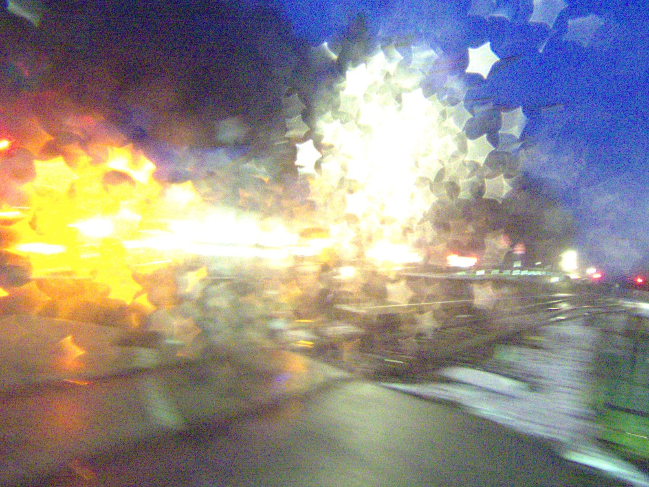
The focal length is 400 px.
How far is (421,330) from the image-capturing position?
31.6 feet

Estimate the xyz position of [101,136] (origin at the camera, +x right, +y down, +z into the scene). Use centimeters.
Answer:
(-1545, -713, 2888)

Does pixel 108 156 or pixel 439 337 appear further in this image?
pixel 108 156

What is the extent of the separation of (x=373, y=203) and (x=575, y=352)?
22.3 ft

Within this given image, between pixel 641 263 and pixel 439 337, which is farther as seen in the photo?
pixel 439 337

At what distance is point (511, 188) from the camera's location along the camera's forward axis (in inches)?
1122

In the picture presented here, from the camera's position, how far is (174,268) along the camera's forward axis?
995 cm

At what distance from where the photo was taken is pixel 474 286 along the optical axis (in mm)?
21576

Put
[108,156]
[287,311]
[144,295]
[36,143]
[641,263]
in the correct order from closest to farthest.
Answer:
[641,263]
[144,295]
[287,311]
[36,143]
[108,156]

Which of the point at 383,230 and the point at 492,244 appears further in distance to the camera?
the point at 383,230

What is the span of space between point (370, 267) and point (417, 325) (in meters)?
3.36

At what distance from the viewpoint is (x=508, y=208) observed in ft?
94.2

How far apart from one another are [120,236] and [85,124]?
2629 centimetres

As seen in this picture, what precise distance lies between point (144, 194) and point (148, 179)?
107cm

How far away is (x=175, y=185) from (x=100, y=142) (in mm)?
5379

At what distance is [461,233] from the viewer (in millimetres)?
66379

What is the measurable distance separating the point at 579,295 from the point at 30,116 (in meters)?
29.2

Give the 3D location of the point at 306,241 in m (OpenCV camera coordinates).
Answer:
(-0.62, -0.04, 14.97)

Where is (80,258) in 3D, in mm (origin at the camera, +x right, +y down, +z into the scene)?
(-3787, 230, 6433)

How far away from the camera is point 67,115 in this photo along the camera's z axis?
92.2 ft

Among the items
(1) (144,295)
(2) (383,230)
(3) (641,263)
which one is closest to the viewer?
(3) (641,263)

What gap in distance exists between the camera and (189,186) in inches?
1124

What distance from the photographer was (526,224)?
28.2 metres
